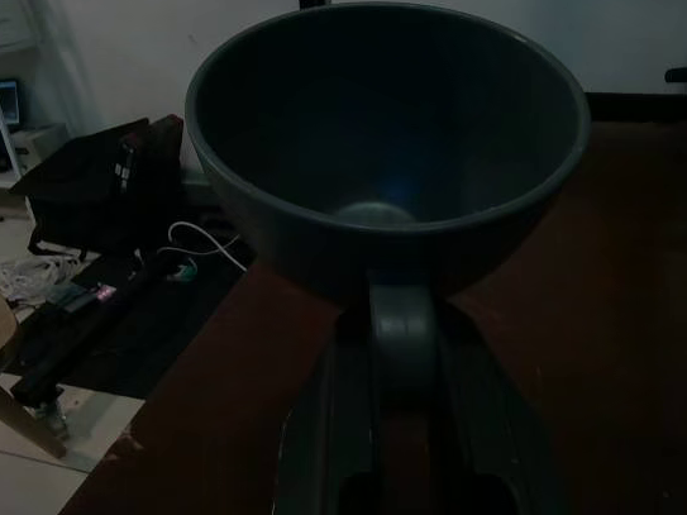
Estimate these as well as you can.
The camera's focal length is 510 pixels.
* **closest to lens, the point at (247,395) or the point at (525,39):** the point at (525,39)
* **far object the point at (22,287) vs the point at (337,276):** the point at (22,287)
* **range offset the point at (597,256) behind the point at (284,334):** 5.6 cm
* **sensor-to-point at (572,142) distance:** 11.0 cm
